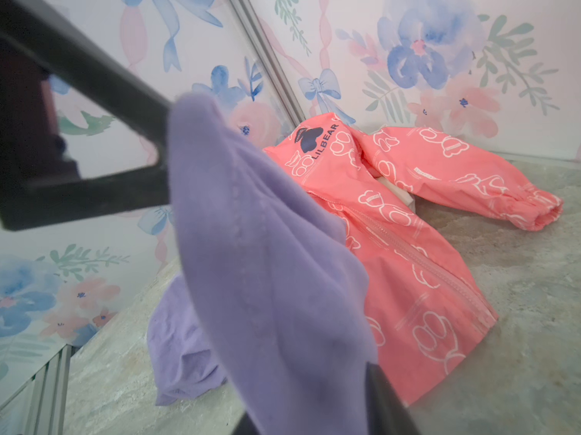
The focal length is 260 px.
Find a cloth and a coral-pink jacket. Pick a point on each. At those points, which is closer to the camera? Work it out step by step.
Cloth: pixel (187, 369), depth ~ 32.3 cm
Coral-pink jacket: pixel (431, 316), depth ~ 25.2 cm
Compare the depths: 25.2 < 32.3
Answer: coral-pink jacket
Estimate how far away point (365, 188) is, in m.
0.325
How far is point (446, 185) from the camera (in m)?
0.295
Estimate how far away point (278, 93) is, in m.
0.672
